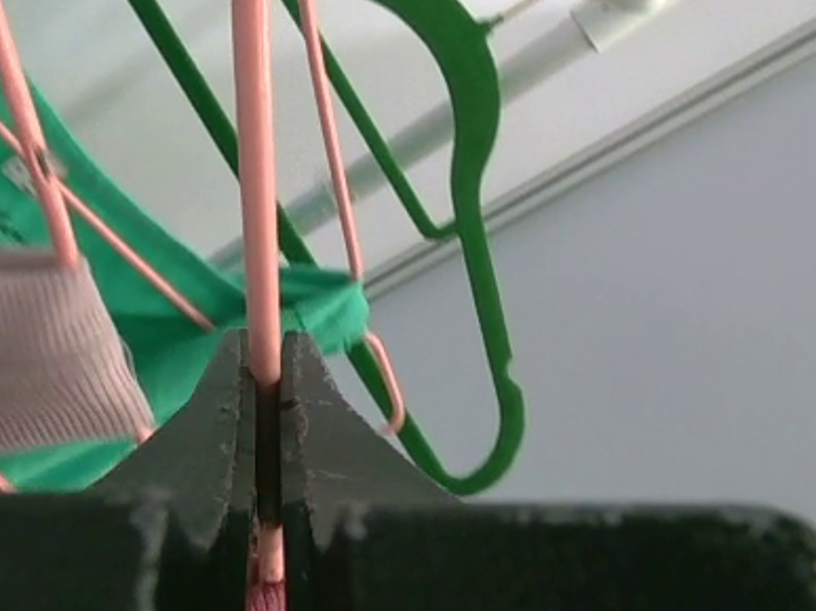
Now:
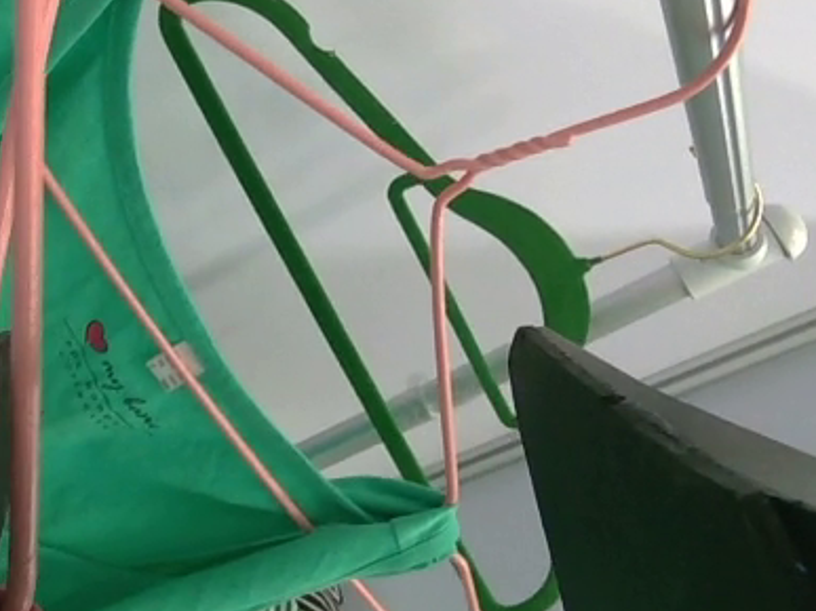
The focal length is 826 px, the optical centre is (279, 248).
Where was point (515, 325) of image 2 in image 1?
[429, 121]
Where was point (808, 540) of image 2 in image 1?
on the gripper
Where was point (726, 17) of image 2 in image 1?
out of view
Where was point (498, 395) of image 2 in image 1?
[405, 176]
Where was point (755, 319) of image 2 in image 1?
[667, 91]
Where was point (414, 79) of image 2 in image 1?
out of view
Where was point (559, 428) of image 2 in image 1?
on the gripper
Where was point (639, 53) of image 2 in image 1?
out of view
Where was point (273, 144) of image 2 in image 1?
out of view
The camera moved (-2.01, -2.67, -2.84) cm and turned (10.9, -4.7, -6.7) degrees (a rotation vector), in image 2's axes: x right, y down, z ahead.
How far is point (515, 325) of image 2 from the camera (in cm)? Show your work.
In image 1: (429, 121)
Lens distortion: small
Without the rotation = (429, 121) rotated by (-10.9, 4.7, 6.7) degrees = (503, 300)
Disparity in y = 300 - 325 = -25 px
Pixels from centre = 300 - 248 = 52 px
Depth = (focal length × move down - pixels from centre × move ahead) / disparity = (826 × (-2.67) - 52 × (-2.84)) / (-25) = (-2205.42 - (-147.68)) / (-25) = -2057.74 / (-25) = 82.3 cm
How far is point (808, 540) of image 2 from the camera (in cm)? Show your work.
In image 1: it moves with the camera, so can't triangulate
Depth ≈ 6.6 cm
